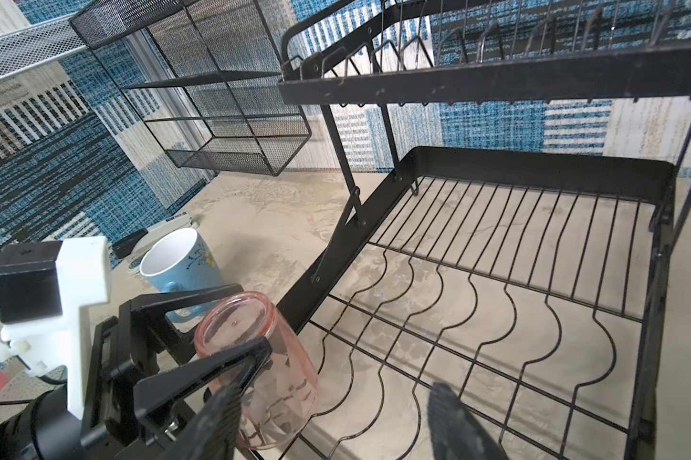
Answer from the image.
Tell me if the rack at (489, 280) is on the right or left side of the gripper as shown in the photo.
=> Right
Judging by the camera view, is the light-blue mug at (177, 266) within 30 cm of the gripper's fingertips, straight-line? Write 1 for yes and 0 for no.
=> 0
